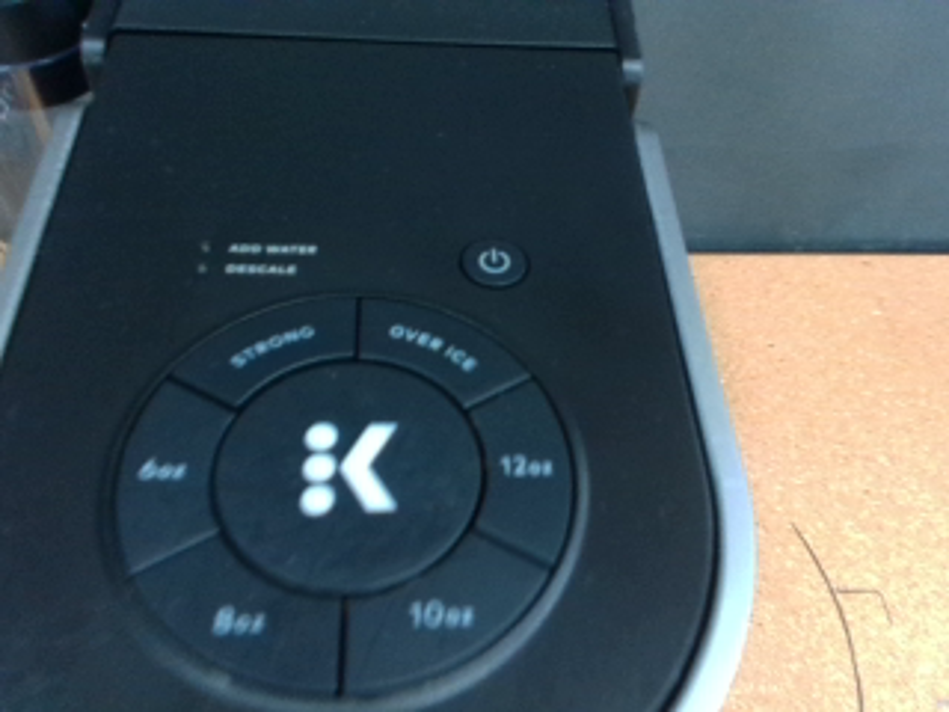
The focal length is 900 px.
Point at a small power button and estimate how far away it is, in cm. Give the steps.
Location: (493, 262)
Edge pixels: (464, 264), (526, 264)
Size in the image = 526 - 464 = 62 px
Physical size: about 1.1 cm
Distance = focal length * physical size / size in the image = 900 * 1.1 / 62 = 16.0 cm
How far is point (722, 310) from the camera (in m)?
0.563
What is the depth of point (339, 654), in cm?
11.7
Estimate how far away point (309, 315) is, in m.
0.149
